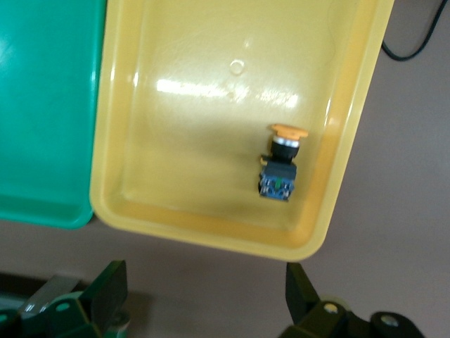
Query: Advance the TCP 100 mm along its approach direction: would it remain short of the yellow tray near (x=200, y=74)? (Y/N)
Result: Y
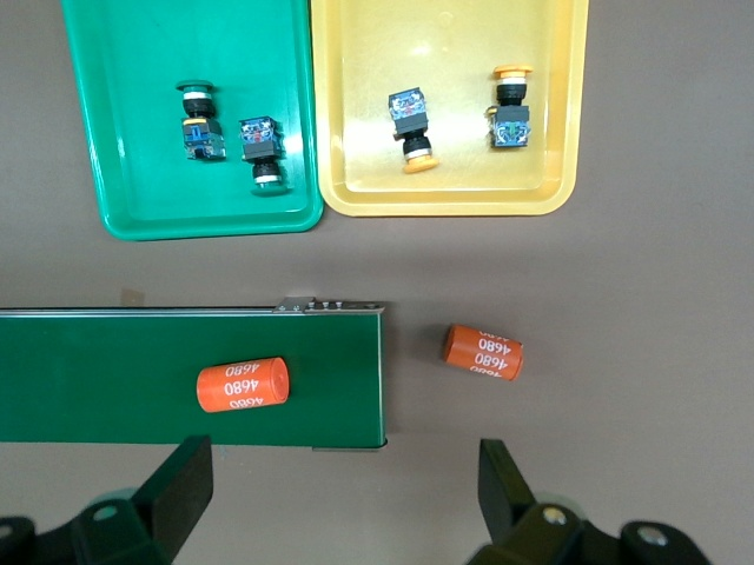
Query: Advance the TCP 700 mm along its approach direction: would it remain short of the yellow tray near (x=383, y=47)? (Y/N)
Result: N
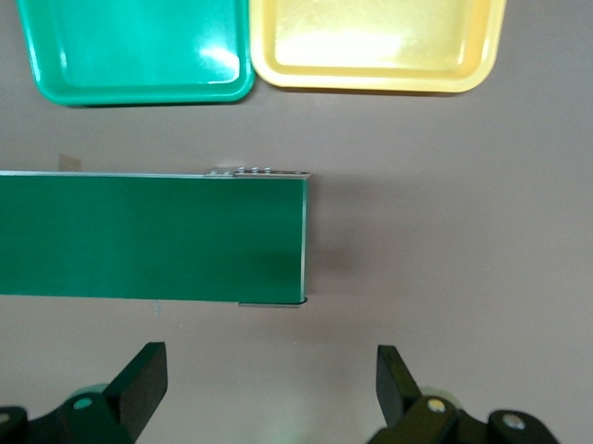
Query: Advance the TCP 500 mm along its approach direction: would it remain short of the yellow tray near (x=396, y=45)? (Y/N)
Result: N
